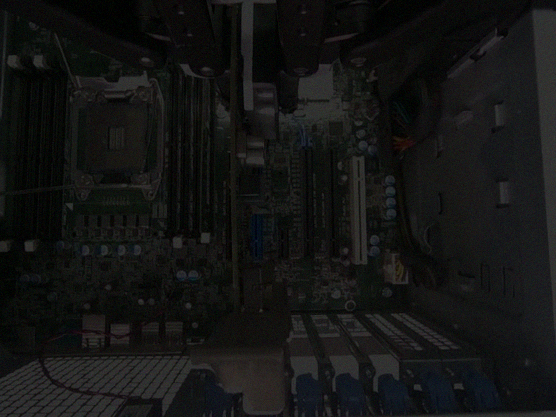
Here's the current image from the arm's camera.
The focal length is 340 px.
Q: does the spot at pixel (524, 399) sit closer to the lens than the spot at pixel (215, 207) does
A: Yes.
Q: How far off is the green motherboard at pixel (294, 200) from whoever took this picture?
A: 11.1 inches, roughly.
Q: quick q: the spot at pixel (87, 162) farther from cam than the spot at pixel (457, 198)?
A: Yes.
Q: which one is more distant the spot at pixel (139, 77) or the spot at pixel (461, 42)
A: The spot at pixel (139, 77).
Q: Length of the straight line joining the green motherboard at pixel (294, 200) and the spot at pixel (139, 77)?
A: Best guess: 6.3 inches.
